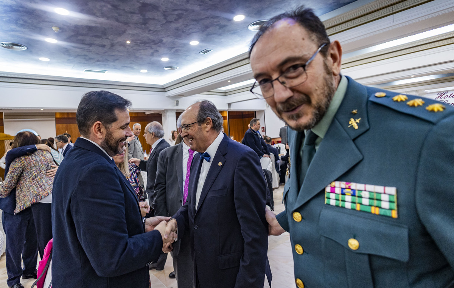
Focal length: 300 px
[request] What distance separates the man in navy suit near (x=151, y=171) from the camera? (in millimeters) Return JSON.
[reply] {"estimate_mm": 2693}
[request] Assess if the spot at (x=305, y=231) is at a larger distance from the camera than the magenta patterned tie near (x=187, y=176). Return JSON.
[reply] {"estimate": false}
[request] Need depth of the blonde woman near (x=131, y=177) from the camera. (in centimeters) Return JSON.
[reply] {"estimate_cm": 225.6}
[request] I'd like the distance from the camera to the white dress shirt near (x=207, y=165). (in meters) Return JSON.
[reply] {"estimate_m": 1.560}
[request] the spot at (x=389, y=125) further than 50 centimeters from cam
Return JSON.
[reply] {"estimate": true}
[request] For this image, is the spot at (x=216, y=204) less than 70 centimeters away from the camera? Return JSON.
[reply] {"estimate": false}
